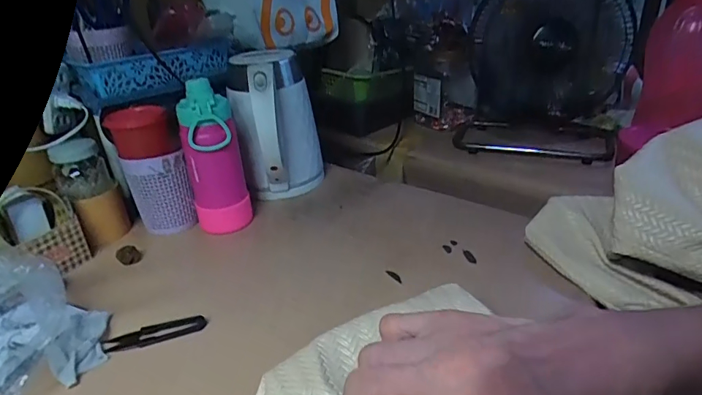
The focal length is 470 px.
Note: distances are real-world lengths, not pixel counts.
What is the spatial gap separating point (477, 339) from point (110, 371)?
15.08 inches

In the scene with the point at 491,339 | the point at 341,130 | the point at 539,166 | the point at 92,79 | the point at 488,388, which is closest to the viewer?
the point at 488,388

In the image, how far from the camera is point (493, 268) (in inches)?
21.65

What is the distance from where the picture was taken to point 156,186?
0.63m

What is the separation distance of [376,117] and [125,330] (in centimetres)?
72.0

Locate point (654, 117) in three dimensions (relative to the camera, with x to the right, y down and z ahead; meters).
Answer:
(0.535, -0.141, 0.823)

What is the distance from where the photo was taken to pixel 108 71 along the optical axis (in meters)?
0.66

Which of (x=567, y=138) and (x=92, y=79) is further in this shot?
(x=567, y=138)

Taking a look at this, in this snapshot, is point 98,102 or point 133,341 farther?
point 98,102

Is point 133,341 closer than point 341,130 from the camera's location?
Yes

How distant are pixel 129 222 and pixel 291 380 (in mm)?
459

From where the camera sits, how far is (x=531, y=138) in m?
1.07

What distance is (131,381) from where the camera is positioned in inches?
17.12

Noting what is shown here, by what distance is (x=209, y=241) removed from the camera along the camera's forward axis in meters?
0.66

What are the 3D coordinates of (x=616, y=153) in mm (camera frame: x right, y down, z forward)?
(465, -77, 816)

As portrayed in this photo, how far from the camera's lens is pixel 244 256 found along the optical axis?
0.62 meters

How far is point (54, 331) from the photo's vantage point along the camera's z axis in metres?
0.46

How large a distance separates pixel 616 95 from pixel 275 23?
730mm

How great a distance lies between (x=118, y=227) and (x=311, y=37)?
0.52m

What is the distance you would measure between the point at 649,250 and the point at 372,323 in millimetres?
289

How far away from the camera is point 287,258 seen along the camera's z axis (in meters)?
0.60

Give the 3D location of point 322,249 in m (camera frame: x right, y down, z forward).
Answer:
(-0.037, 0.068, 0.618)

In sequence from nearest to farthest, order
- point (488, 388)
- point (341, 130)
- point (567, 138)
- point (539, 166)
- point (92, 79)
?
point (488, 388)
point (92, 79)
point (539, 166)
point (567, 138)
point (341, 130)
